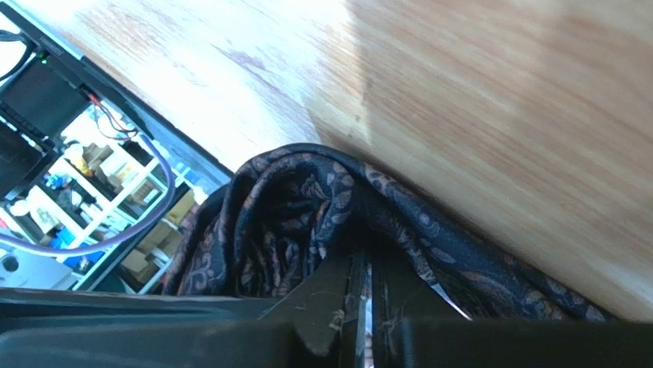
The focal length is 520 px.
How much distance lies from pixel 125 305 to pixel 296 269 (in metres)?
0.042

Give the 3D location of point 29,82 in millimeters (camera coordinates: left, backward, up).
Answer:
(266, -486, 92)

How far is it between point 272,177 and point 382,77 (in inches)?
2.46

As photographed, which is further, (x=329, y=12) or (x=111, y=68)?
(x=111, y=68)

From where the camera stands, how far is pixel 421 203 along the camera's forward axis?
0.109 meters

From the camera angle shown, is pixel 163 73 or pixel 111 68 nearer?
pixel 163 73

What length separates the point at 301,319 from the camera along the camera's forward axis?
83 mm

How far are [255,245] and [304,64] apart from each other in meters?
0.060

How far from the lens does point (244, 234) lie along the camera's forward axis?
13.9 cm

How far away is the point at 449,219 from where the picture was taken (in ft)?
0.365

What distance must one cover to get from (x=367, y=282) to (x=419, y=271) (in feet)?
0.052

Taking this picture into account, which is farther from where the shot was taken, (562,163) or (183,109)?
(183,109)

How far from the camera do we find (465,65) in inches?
2.38

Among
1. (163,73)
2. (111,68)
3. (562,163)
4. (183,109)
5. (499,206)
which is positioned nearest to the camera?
(562,163)

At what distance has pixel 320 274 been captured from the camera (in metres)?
0.108

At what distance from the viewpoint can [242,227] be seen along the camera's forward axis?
13.9 centimetres

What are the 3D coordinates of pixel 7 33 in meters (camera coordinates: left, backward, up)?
(0.327, -0.558, 0.155)

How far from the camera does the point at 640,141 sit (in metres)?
0.049

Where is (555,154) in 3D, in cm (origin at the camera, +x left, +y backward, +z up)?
(-2.8, -6.2, 0.4)

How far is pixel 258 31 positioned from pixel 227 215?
5.7 centimetres

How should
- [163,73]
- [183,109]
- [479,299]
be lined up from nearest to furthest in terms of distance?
[479,299]
[163,73]
[183,109]

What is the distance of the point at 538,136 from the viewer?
0.061m

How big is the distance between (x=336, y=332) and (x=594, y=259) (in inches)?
1.63
